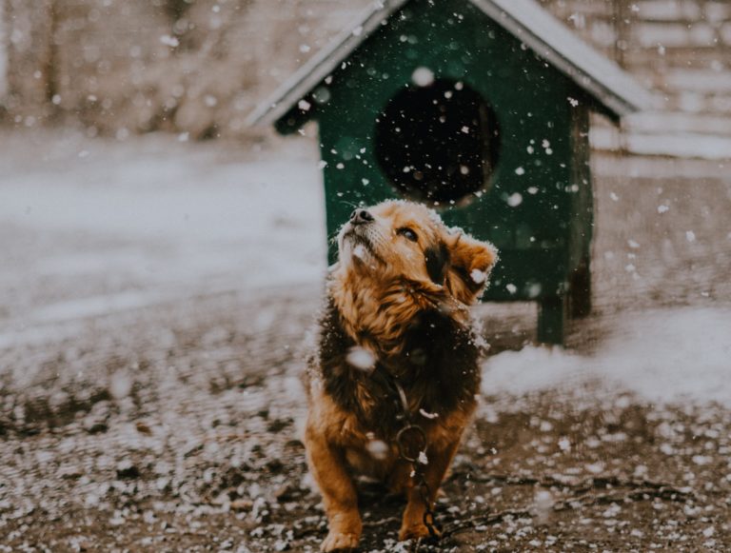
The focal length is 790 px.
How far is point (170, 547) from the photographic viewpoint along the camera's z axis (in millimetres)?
2600

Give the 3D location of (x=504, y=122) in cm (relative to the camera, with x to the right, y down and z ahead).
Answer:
(61, -68, 347)

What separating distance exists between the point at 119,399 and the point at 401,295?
213 centimetres

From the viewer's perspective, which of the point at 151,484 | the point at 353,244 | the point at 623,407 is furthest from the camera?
the point at 623,407

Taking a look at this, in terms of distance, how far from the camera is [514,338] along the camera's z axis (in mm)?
4352

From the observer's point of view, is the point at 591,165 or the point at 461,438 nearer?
the point at 461,438

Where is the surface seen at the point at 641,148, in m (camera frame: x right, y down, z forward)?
(3.61, -1.67, 10.35)

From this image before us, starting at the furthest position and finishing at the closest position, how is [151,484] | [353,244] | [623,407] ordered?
[623,407] > [151,484] > [353,244]

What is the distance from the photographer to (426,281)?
2.61 metres

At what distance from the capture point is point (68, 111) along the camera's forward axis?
558 inches

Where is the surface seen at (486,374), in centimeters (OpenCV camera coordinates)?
(63, 51, 410)

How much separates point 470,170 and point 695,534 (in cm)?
226

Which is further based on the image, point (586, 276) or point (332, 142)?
point (586, 276)

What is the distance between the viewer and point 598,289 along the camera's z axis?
5430 mm

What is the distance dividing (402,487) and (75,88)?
1280 centimetres

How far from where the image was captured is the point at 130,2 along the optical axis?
1356 centimetres

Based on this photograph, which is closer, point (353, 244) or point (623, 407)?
point (353, 244)

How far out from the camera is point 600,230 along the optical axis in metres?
7.83

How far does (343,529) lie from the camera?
256 cm

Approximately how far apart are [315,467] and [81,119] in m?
13.0

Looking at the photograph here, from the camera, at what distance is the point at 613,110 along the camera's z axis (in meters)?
3.55

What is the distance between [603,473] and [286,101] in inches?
77.8

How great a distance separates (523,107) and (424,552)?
1928 millimetres
